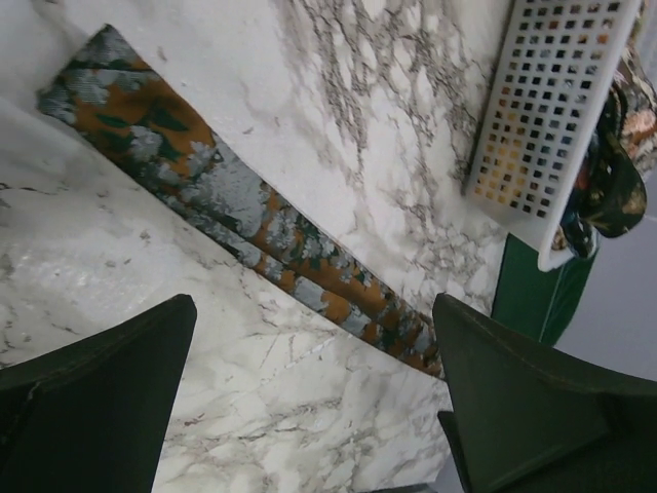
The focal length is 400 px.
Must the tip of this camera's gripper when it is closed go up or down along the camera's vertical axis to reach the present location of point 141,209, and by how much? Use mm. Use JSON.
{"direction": "up", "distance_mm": 39}

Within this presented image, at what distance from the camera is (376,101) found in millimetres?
277

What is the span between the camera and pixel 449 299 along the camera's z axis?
0.137 m

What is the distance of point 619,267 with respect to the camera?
0.845 m

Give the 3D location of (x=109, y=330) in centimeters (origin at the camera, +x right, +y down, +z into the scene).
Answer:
(-5.9, 2.1, 10.5)

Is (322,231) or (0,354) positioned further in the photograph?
(322,231)

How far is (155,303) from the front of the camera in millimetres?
212

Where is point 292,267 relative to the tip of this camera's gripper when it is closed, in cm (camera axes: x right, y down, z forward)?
(-1.9, -0.8, 11.1)

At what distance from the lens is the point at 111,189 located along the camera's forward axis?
0.574 feet

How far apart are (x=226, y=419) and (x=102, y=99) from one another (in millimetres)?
231

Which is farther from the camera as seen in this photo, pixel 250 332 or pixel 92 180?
pixel 250 332

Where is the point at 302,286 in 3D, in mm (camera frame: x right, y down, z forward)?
(-21, 24, 281)

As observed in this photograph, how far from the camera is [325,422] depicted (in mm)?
396

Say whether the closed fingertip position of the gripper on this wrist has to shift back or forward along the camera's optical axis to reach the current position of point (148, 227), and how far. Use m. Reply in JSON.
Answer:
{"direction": "forward", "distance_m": 0.044}

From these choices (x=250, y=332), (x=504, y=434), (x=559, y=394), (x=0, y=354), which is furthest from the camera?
(x=250, y=332)

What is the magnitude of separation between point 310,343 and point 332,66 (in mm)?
206

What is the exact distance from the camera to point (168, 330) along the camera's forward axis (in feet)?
0.412

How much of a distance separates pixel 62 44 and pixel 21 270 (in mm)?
89

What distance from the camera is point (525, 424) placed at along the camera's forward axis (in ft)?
0.266

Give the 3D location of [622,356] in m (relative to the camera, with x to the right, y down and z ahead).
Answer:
(0.569, 0.206, 0.779)

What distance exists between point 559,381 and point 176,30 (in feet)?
0.614

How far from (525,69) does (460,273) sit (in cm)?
24.7

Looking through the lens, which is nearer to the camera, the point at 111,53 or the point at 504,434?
the point at 504,434

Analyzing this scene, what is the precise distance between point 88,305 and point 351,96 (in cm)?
19.2

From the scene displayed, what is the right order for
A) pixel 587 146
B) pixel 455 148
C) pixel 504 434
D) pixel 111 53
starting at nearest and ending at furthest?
pixel 504 434 → pixel 111 53 → pixel 587 146 → pixel 455 148

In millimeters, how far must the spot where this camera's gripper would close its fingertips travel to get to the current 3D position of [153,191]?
88

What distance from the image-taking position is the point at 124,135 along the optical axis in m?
0.144
